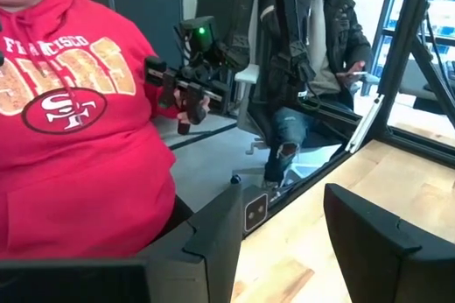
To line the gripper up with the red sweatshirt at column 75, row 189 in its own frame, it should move 26 centimeters to the left and 13 centimeters down.
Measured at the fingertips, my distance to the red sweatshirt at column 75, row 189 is 37 centimeters.
